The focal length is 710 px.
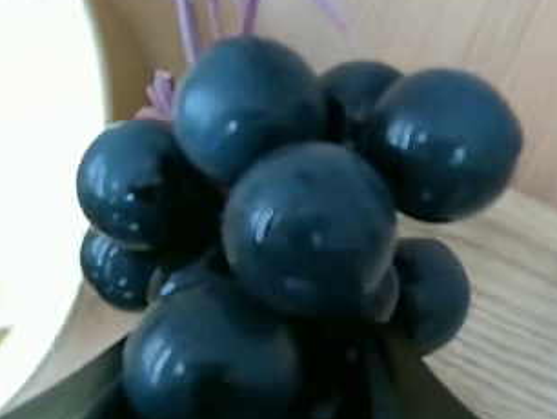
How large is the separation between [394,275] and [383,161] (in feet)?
0.069

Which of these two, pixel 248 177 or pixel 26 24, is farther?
pixel 26 24

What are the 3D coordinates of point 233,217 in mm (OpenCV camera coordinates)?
(-6, 1, 94)

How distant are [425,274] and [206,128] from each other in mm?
46

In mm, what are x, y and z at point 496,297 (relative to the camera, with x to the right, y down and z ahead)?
(61, 25, 194)

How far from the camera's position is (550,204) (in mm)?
195

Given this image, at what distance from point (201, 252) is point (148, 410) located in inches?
1.22

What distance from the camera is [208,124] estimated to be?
0.333 ft

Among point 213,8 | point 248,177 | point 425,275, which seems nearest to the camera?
point 248,177

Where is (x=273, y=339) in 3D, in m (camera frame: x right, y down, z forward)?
(0.000, 0.017, 0.095)

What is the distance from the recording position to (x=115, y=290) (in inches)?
4.99

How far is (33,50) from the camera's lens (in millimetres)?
237

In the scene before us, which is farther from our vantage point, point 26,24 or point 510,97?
point 26,24

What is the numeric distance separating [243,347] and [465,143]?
41 mm

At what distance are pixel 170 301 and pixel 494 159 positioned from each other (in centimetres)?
4.9

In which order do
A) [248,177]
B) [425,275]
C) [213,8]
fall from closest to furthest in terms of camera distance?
[248,177] < [425,275] < [213,8]

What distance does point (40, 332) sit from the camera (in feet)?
0.535

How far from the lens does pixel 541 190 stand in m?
0.196

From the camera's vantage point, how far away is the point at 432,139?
0.320ft

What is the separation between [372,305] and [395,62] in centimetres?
11.8

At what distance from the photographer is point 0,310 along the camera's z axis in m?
0.246

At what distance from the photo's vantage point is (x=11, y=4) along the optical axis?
23.7 centimetres

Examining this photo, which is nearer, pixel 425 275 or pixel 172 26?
pixel 425 275
